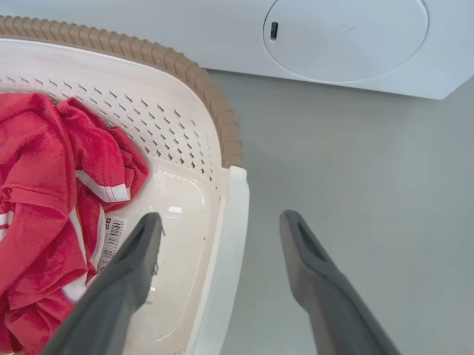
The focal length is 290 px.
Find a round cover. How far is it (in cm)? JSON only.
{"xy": [346, 28], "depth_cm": 18.1}
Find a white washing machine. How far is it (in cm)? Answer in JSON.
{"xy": [191, 5], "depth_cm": 19.8}
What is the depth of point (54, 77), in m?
0.201
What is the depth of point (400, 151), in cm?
25.7
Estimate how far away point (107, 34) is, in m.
0.160
